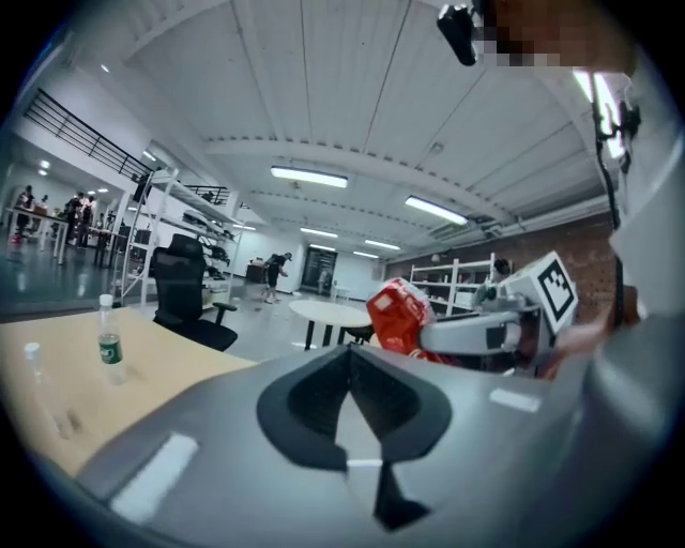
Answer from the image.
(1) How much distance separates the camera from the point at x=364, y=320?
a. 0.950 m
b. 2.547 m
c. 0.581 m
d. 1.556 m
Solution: d
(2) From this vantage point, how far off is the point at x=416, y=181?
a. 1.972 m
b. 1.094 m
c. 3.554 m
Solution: a
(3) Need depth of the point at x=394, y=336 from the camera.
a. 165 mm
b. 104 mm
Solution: a
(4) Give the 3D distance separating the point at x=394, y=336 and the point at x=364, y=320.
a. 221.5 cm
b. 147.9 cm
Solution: b
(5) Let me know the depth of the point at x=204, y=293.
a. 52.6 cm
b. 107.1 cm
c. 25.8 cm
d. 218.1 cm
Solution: d
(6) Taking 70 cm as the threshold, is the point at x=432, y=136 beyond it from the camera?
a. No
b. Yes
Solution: b
